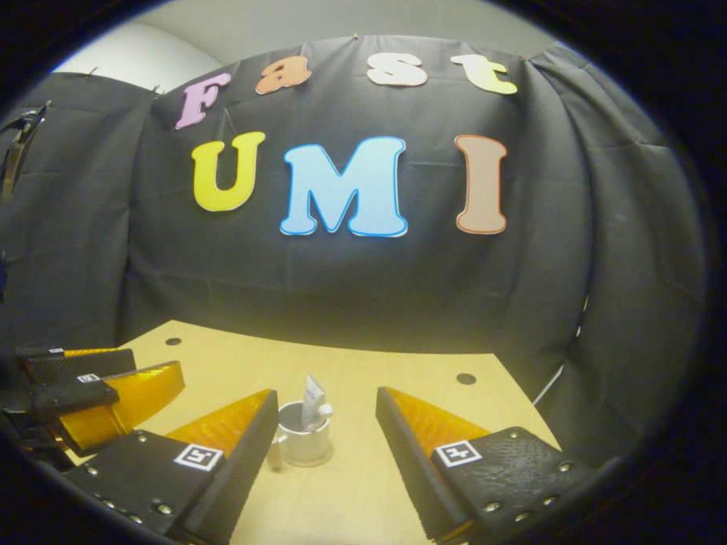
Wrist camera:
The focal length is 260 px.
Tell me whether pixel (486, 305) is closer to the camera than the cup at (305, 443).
No

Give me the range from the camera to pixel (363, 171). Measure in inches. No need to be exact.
Approximately 25 in

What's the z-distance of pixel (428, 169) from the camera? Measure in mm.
Approximately 612 mm

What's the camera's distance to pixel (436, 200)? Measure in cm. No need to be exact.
Approximately 62 cm

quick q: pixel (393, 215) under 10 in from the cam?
No

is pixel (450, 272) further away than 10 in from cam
Yes

